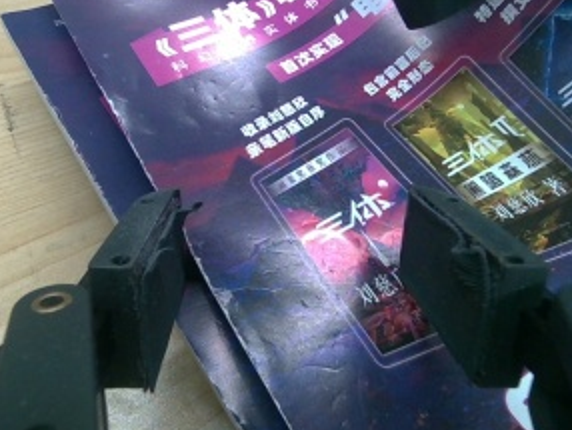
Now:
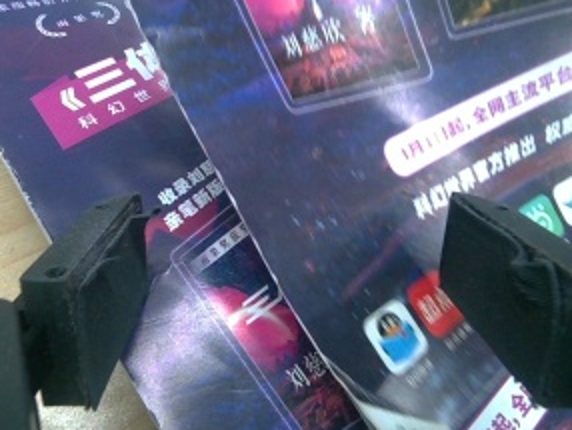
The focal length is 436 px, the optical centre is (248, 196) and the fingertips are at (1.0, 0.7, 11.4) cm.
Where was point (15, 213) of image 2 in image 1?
[85, 203]
